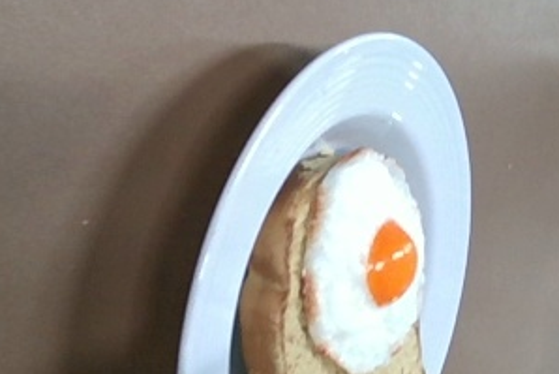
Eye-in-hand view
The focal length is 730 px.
To push the plate at <374, 91> off the farther of the photo's left and right edges, which side of it do I poke, left or right?

Right

From which side should air be blown at the plate at <374, 91> to move it away from the photo's middle, right or left?

Left

